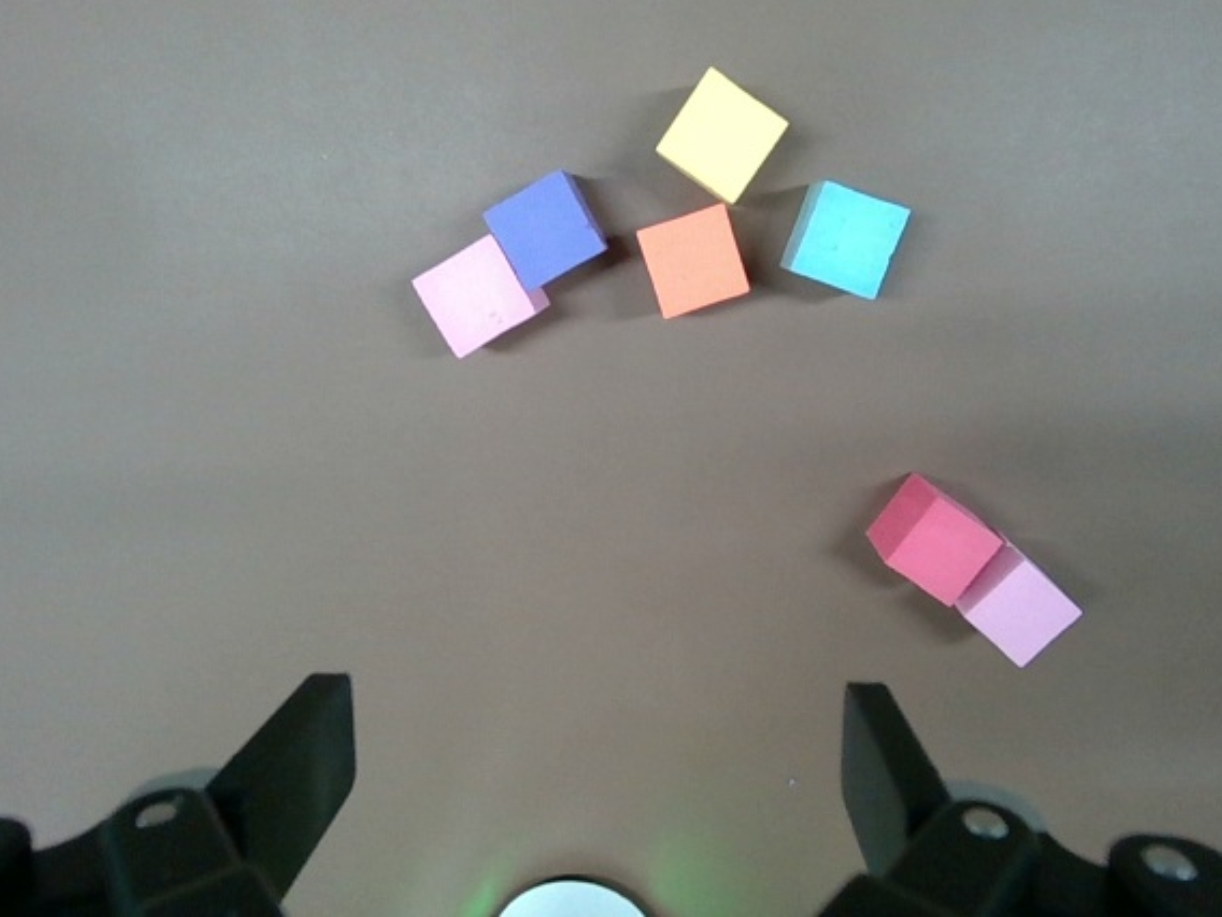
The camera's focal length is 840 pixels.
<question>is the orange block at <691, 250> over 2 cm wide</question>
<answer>yep</answer>
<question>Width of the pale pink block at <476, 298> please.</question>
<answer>about 6.1 cm</answer>
